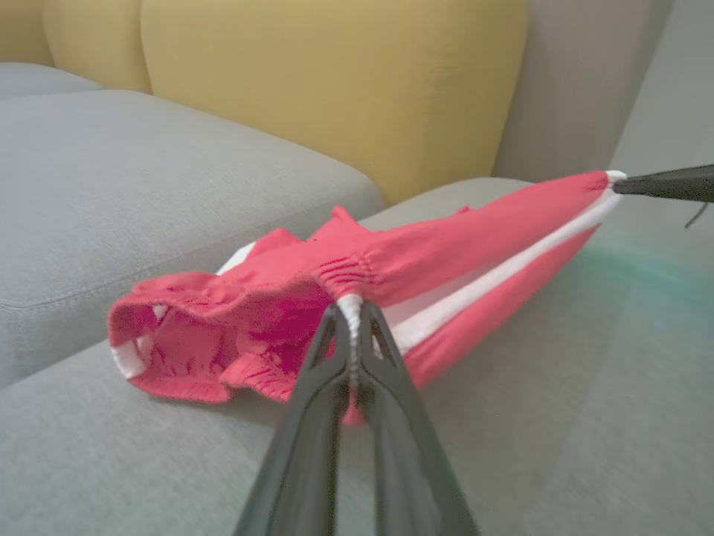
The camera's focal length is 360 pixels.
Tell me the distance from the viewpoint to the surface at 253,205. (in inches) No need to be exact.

Close to 19 inches.

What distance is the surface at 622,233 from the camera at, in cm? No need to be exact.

That's 40 centimeters.

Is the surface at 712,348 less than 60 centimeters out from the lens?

yes

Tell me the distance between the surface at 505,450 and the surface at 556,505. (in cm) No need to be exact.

approx 3 centimeters

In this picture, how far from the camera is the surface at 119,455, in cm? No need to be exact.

The surface at 119,455 sits about 16 centimeters away.

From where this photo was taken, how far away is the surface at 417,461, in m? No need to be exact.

That's 0.06 meters.

